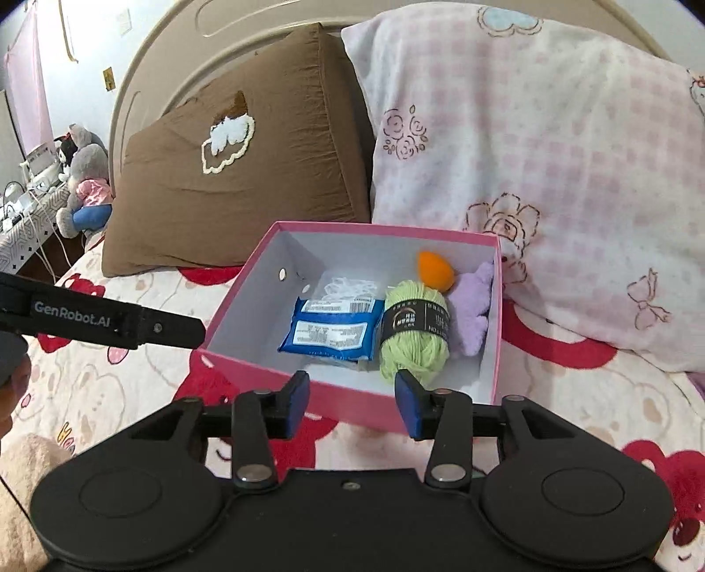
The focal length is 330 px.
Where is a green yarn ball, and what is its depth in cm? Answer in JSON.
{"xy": [419, 352], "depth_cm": 31.3}
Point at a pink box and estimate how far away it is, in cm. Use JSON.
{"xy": [248, 328], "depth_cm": 38.1}
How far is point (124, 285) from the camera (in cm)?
58.3
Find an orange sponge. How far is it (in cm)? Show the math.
Position in the image: (436, 273)
Edge pixels: (417, 264), (454, 280)
Apparent size = √((454 - 417)² + (280 - 264)²) = 40 px
True size ≈ 4.6 cm
Distance from the camera = focal length · true size / apparent size = 330 · 4.6 / 40 = 37.9 cm
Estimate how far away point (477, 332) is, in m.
0.341
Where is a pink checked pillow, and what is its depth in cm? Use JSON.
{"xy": [554, 137], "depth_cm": 28.2}
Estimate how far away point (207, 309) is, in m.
0.496
